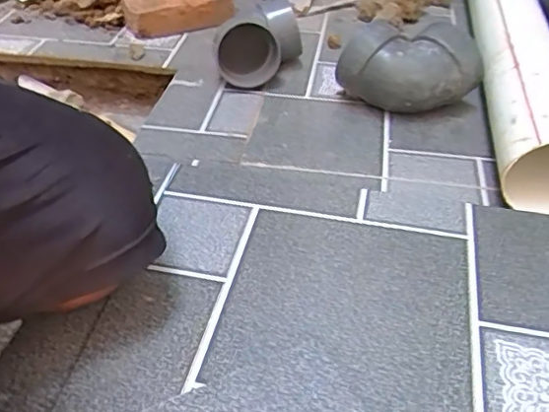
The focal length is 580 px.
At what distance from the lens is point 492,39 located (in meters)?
0.722

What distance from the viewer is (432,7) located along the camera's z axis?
3.233ft

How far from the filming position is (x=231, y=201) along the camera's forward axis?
560 millimetres

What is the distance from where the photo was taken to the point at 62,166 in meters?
0.365

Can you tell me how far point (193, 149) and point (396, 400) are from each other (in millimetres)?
362

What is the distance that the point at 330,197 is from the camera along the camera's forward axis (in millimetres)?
570

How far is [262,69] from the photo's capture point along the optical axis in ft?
2.485

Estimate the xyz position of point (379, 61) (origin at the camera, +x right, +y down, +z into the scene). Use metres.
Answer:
(0.124, -0.170, 0.680)

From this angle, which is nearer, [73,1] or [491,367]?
[491,367]

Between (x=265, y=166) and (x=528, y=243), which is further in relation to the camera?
(x=265, y=166)

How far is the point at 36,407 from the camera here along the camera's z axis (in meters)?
0.396

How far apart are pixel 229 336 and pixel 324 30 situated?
1.988 ft

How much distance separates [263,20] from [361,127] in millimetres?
193

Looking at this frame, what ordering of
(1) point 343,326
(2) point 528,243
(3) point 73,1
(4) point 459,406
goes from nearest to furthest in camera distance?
(4) point 459,406 → (1) point 343,326 → (2) point 528,243 → (3) point 73,1

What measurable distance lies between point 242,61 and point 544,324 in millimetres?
488

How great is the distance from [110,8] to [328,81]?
376 millimetres

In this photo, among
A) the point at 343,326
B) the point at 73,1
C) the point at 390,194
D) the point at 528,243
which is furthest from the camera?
the point at 73,1

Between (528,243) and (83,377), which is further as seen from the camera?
(528,243)

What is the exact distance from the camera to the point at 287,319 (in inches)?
17.87

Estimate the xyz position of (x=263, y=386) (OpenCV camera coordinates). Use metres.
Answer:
(-0.007, 0.124, 0.397)

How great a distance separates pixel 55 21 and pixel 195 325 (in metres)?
0.649

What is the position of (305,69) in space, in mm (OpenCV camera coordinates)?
(42, -190, 803)

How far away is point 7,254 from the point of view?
349 mm
